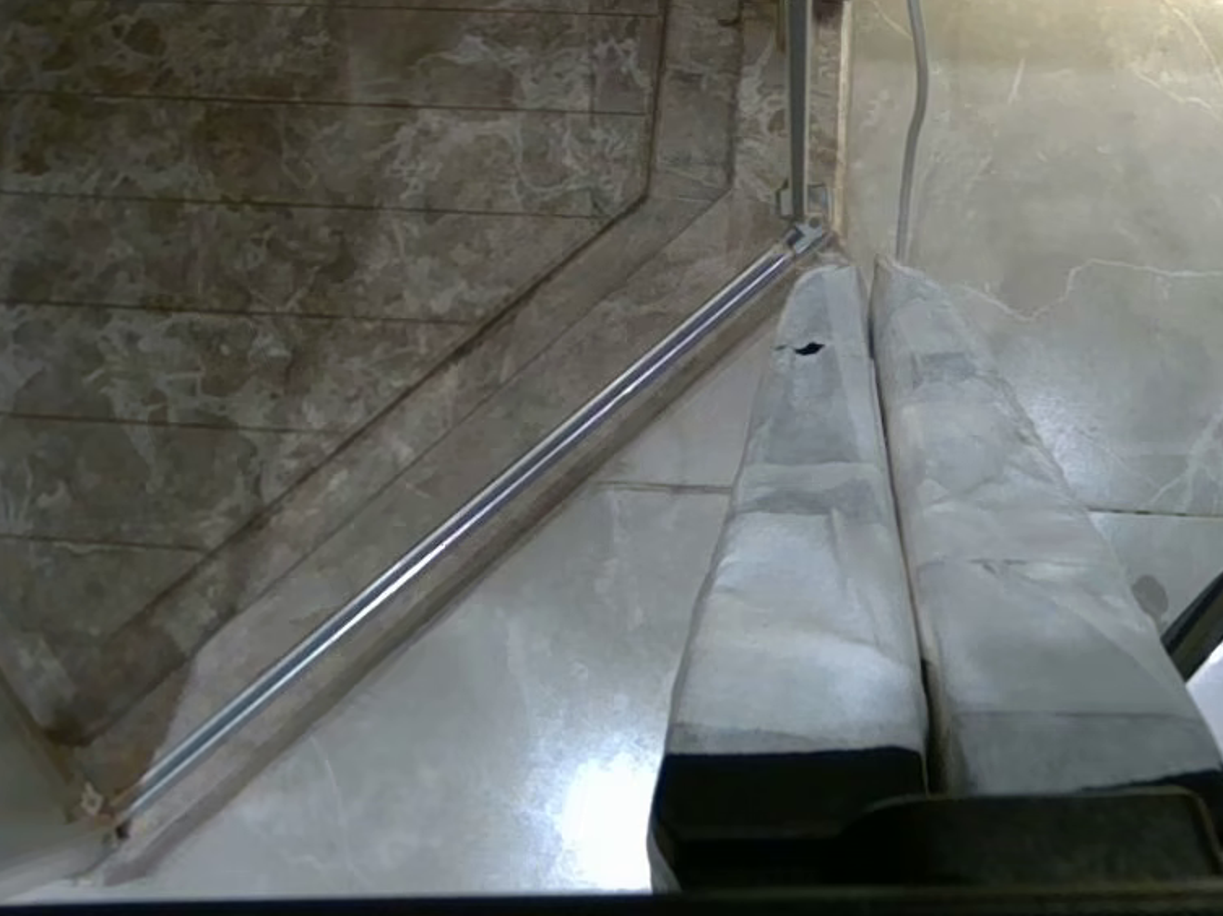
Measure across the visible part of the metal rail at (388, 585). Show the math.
Physical size ≈ 53.3 cm
Opposite edges: (118, 811), (818, 227)
Apparent size = √((818 - 118)² + (811 - 227)²) = 912 px
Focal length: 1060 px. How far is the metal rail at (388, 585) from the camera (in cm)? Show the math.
Distance = focal length · physical size / apparent size = 1060 · 53.3 / 912 = 61.9 cm
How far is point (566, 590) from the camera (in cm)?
66.4
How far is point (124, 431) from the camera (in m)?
0.674
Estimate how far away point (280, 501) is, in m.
0.664
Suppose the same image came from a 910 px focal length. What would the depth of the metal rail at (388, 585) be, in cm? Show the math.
Distance = focal length · physical size / apparent size = 910 · 53.3 / 912 = 53.2 cm
